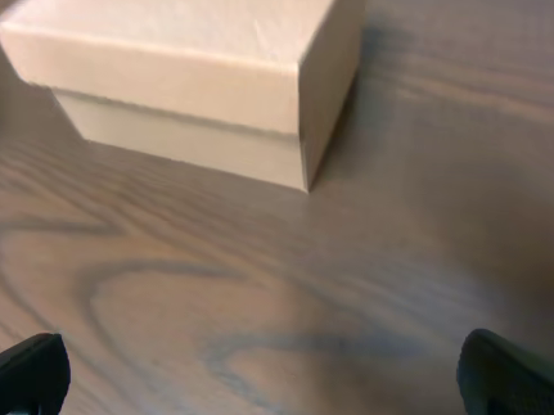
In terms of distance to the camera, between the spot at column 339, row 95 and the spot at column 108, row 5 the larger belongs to the spot at column 339, row 95.
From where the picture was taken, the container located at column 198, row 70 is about 211 millimetres away.
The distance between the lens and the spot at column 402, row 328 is 225 millimetres.
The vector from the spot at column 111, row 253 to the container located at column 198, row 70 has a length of 136 millimetres.
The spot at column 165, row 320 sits 241 millimetres from the camera.
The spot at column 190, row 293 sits 249 millimetres from the camera.
